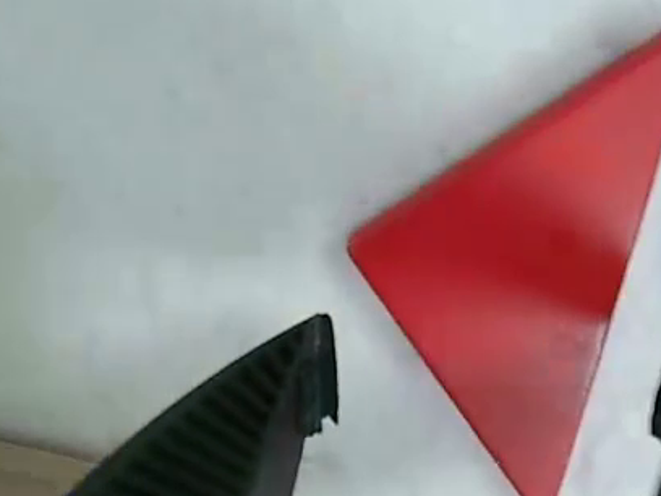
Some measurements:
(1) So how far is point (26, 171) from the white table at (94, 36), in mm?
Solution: Roughly 33 millimetres
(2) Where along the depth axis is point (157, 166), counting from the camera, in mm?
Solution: Roughly 155 millimetres
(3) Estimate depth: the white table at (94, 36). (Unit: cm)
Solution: Roughly 14.8 centimetres
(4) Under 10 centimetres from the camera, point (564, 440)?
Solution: No
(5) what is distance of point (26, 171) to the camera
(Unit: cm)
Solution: Roughly 15.8 centimetres
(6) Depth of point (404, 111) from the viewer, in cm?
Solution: Roughly 14.7 centimetres
